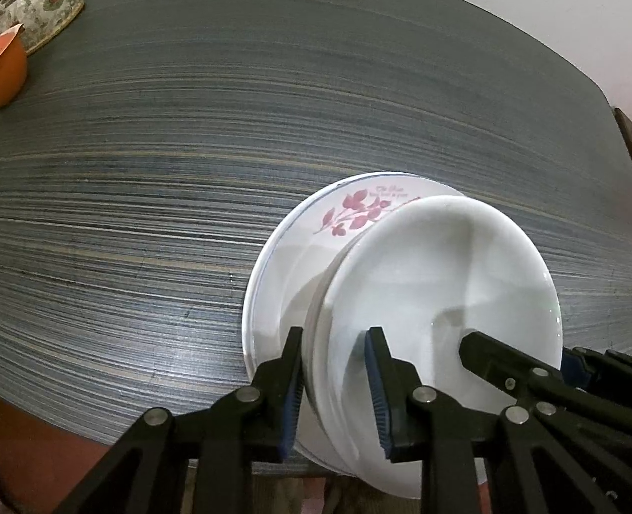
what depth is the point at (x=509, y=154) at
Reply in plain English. The distance between the lens and the point at (x=509, y=154) is 0.236 metres.
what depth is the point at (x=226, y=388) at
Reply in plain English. The distance between the lens and the point at (x=226, y=388) is 0.164 metres.
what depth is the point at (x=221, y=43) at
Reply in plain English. The distance between the lens and the point at (x=221, y=43) is 0.216 metres.
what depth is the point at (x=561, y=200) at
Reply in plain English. The distance between the lens and the point at (x=561, y=200) is 0.238 metres.
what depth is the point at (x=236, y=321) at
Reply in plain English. The distance between the lens and the point at (x=236, y=321) is 0.174 metres.
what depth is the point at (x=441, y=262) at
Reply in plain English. The distance between the lens and the point at (x=441, y=262) is 0.122 metres.
